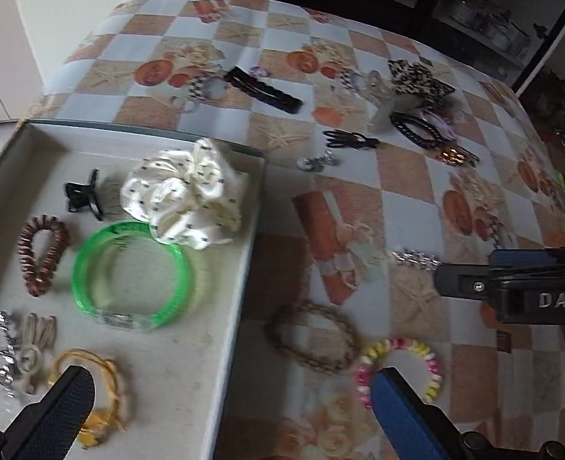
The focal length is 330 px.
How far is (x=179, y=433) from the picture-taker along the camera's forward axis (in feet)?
0.545

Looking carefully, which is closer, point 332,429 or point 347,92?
point 332,429

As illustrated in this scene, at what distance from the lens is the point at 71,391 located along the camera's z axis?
76 millimetres

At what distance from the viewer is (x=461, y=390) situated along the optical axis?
0.224m

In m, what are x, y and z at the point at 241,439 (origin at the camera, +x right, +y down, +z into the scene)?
(-0.022, 0.129, 0.177)

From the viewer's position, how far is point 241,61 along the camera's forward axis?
0.356 meters

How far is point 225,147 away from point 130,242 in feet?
0.305

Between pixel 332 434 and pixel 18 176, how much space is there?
12.52 inches

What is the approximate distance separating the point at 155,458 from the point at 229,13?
0.531 m

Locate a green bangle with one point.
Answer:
(133, 276)

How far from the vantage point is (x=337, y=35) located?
0.442 metres

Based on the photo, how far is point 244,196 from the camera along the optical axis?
22.9 centimetres

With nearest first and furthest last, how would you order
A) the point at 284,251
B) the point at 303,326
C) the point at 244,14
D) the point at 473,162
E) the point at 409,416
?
the point at 409,416, the point at 303,326, the point at 284,251, the point at 473,162, the point at 244,14

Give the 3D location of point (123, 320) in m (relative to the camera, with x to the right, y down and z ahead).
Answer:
(-0.095, 0.053, 0.178)

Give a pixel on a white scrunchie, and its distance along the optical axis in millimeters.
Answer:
(185, 192), 195 millimeters

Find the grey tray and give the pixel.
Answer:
(227, 314)

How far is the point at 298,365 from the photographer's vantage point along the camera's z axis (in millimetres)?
208

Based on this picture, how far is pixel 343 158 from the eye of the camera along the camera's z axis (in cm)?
30.7

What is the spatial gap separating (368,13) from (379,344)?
95.9 cm

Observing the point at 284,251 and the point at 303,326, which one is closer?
the point at 303,326
